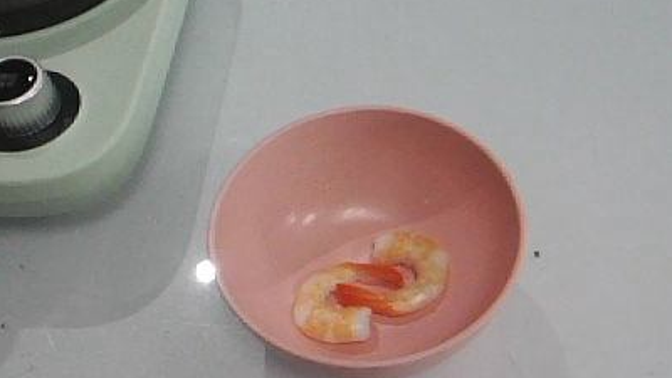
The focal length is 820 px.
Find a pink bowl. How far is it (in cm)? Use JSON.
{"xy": [343, 177], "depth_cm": 40.5}
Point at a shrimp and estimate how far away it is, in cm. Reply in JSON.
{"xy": [419, 256], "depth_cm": 39.9}
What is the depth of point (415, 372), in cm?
35.5
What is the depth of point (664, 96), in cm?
47.6
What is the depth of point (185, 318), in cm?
39.9
